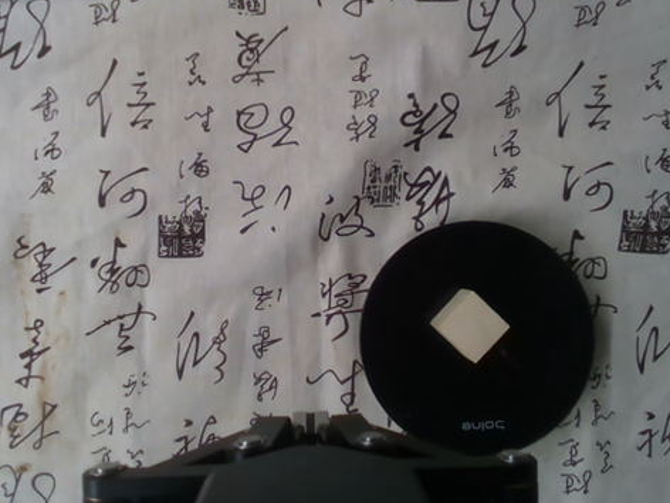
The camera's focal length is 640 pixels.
Pixel (467, 141) appears at a camera distance of 16.8 inches.
Pixel (623, 40) is at a depth of 16.7 inches.
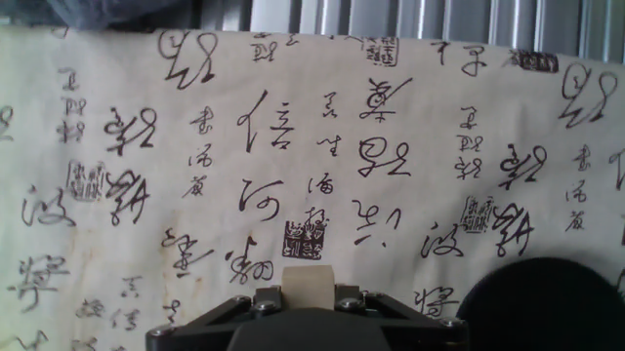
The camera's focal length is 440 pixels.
Pixel (354, 237) appears at a camera distance of 13.6 inches.
Pixel (261, 45) is at a depth of 13.2 inches.
